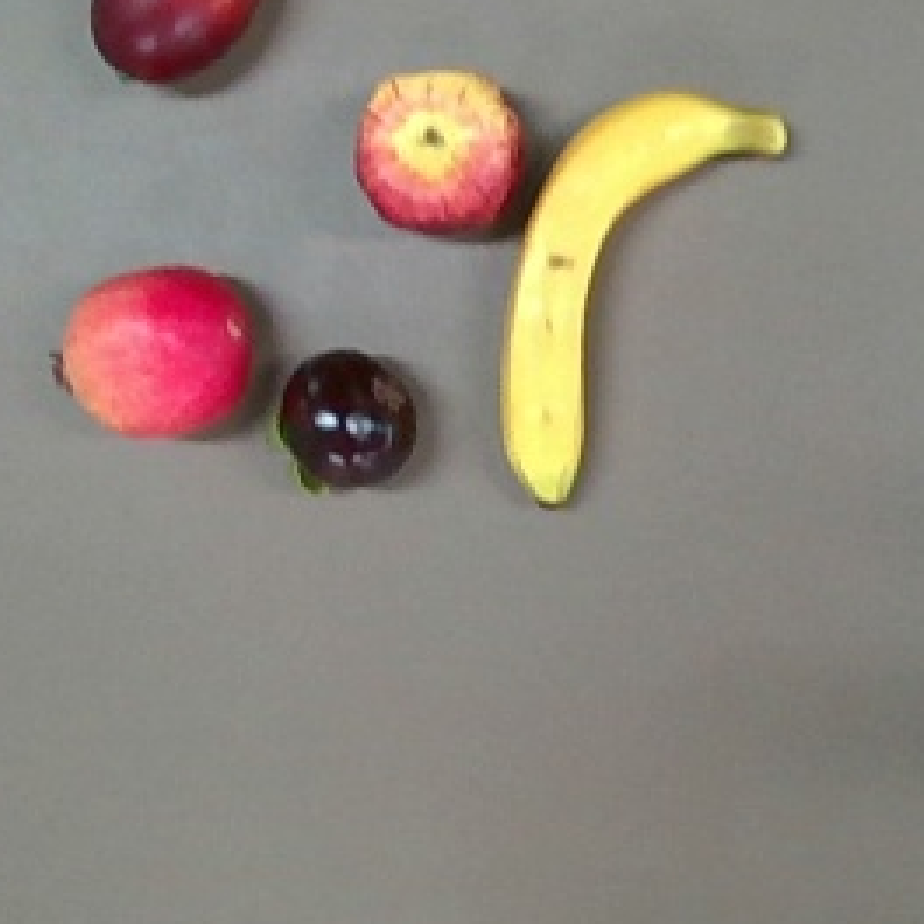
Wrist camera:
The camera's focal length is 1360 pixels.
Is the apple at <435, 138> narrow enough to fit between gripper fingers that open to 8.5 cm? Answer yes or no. yes
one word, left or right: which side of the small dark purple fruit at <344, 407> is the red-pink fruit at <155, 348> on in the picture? left
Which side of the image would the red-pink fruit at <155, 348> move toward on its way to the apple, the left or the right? right
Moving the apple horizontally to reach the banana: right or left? right
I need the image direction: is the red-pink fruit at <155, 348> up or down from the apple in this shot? down
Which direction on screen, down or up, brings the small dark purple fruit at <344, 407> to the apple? up
